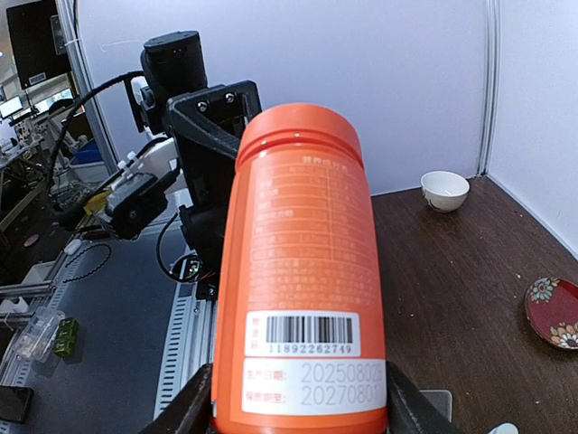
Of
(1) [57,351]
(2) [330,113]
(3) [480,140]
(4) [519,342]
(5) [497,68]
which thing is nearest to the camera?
(2) [330,113]

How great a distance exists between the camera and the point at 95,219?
0.868 meters

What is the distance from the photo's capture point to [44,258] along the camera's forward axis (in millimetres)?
2077

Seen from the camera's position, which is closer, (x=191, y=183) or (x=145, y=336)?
(x=191, y=183)

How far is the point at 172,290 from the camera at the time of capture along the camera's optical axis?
0.575 metres

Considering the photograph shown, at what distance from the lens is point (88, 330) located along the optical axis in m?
0.498

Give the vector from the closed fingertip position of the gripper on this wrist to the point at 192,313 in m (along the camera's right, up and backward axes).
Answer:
(-0.185, -0.125, -0.429)

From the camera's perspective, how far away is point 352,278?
0.249ft

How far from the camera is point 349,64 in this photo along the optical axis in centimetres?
63.9

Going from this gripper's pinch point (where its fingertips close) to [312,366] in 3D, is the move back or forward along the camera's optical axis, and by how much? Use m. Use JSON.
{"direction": "back", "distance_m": 0.030}

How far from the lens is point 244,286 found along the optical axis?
0.247ft

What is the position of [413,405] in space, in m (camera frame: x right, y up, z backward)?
(0.030, -0.048, -0.063)

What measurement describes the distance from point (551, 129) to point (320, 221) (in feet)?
2.447

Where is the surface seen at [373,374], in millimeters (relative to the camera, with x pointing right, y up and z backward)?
(20, -39, -67)

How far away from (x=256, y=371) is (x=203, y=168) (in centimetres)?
20.1

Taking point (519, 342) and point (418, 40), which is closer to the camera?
point (519, 342)

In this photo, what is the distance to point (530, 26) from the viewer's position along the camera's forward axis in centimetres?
46.6

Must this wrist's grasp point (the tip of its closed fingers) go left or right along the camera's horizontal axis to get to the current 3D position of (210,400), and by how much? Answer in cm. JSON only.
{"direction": "left", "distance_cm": 2.6}

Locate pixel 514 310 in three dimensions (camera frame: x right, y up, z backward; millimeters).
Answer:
(375, -162, -409)

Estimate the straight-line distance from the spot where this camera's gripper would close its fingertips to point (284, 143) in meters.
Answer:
0.078

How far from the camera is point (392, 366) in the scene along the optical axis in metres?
0.085

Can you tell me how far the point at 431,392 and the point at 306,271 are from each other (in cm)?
39.7

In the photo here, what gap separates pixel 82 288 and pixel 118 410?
0.360 m

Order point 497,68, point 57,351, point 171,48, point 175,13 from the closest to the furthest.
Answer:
point 171,48
point 57,351
point 175,13
point 497,68

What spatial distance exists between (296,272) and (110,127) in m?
0.762

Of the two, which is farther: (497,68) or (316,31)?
(497,68)

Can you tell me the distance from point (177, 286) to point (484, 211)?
71.4 cm
